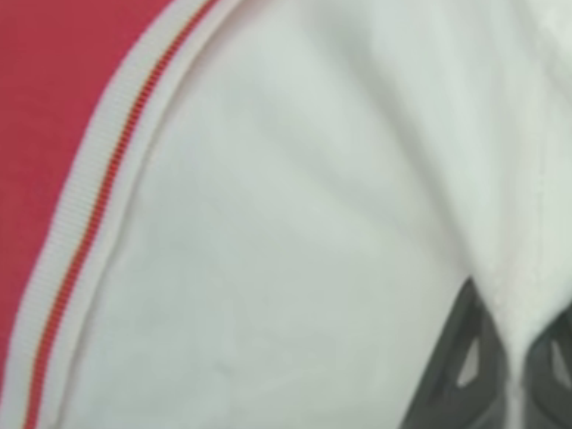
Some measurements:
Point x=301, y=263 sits 14 cm from the camera.
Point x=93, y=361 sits 15 cm from the camera.
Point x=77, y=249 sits 15 cm from the camera.
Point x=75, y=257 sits 15 cm from the camera.
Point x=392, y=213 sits 13 cm from the camera.
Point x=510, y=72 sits 12 cm from the camera.
